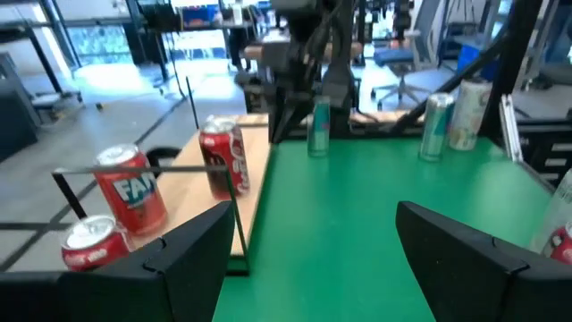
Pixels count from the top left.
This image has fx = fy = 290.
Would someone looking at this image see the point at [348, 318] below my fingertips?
yes

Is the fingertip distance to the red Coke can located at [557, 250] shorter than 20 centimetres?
no

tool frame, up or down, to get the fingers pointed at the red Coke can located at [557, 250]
down

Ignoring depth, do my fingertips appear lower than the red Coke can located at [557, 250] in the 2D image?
no

